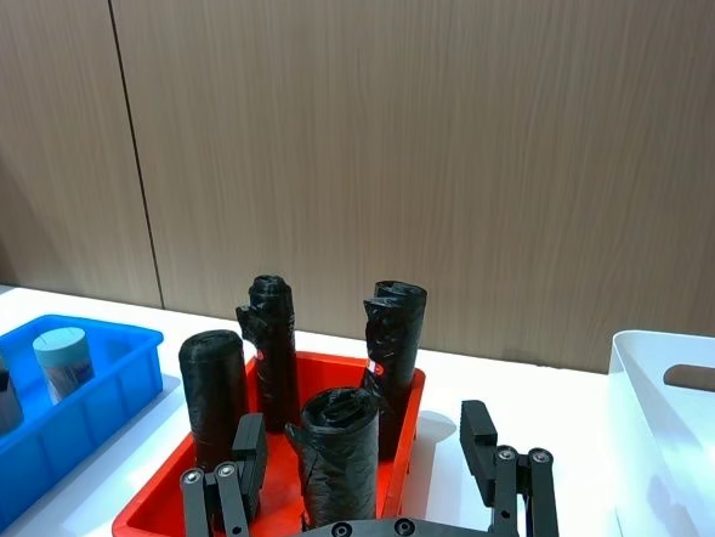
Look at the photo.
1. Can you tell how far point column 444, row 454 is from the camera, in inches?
18.2 in.
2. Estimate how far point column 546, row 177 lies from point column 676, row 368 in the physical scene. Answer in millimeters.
269 mm.
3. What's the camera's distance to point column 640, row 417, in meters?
0.329 m.
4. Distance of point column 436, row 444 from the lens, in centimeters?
47.6 cm.
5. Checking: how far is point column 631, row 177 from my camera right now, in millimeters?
499 mm.
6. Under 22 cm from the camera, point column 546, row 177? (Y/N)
N.
